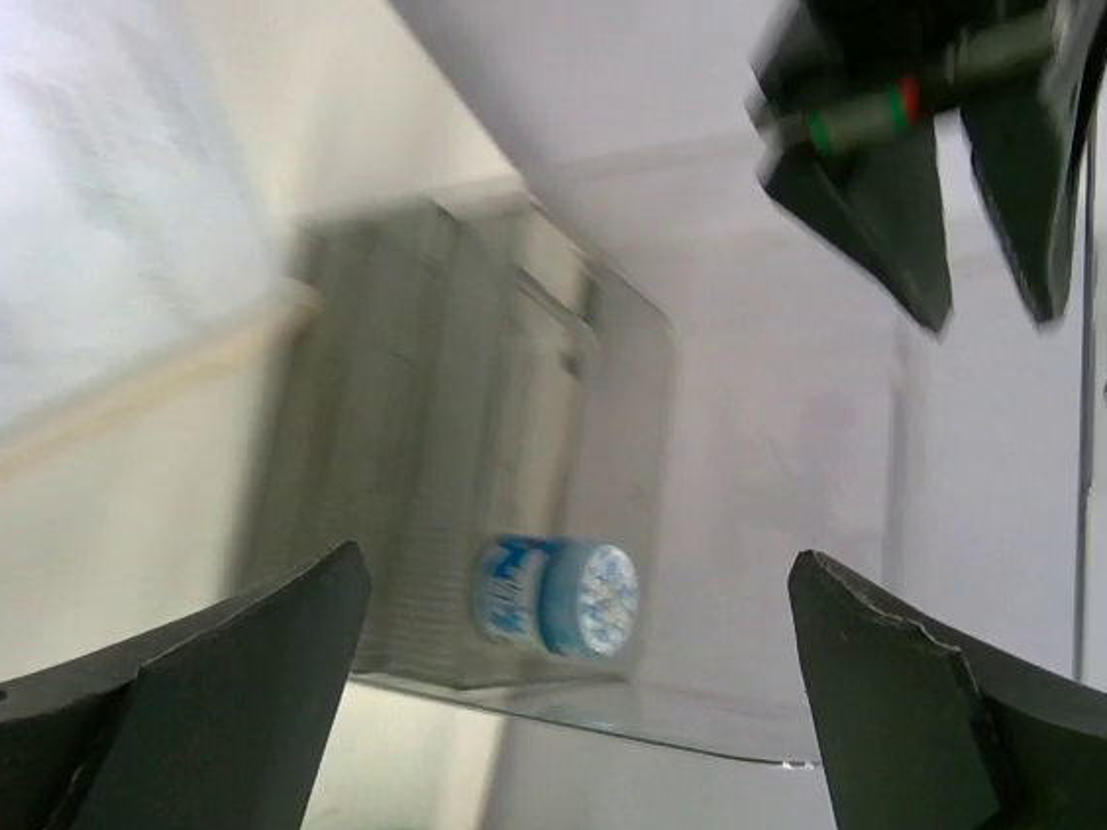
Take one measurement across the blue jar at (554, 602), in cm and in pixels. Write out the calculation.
Actual size: about 6.6 cm
Opposite edges: (549, 652), (561, 539)
Apparent size = sqrt((561 - 549)^2 + (652 - 539)^2) = 114 px
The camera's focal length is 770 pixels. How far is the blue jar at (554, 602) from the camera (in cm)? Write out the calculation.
Distance = focal length * actual size / apparent size = 770 * 6.6 / 114 = 44.6 cm
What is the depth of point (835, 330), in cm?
63.4
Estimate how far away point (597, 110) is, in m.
0.619
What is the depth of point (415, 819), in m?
0.545
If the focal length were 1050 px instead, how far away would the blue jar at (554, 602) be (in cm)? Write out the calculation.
Distance = focal length * actual size / apparent size = 1050 * 6.6 / 114 = 60.8 cm
